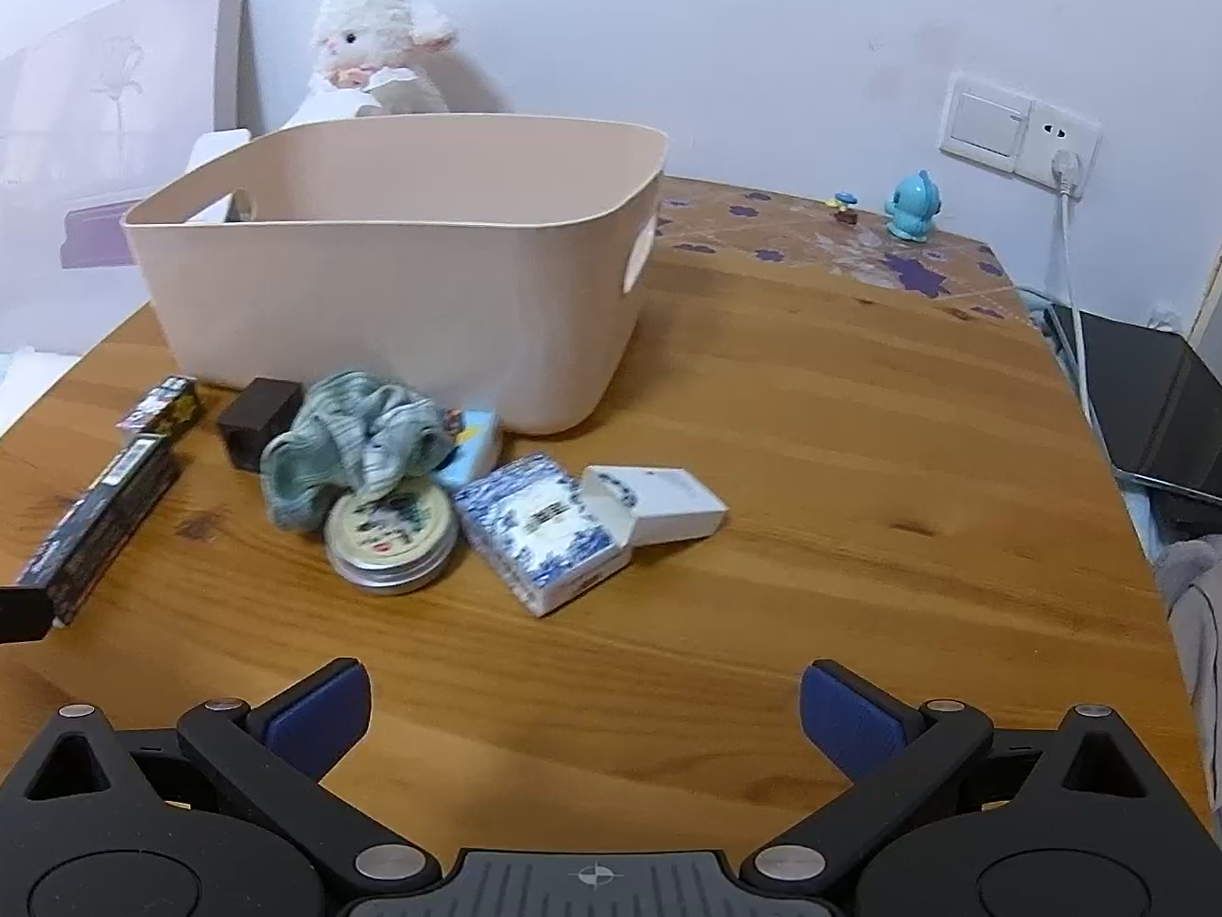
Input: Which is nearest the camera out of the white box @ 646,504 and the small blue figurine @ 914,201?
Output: The white box, it seems.
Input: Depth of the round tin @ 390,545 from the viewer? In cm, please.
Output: 26.4 centimetres or so.
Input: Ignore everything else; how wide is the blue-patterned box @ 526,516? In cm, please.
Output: About 4.5 centimetres across.
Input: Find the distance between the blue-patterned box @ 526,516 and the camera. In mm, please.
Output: Close to 273 millimetres.
